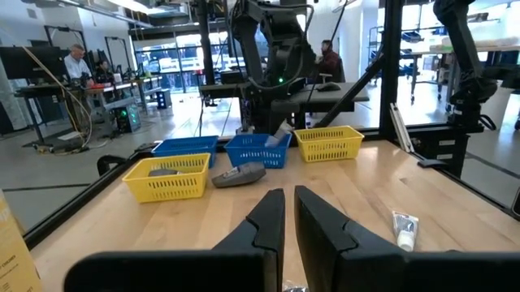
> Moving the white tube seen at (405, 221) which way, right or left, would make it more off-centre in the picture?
Right
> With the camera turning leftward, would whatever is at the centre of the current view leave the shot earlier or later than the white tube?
Later
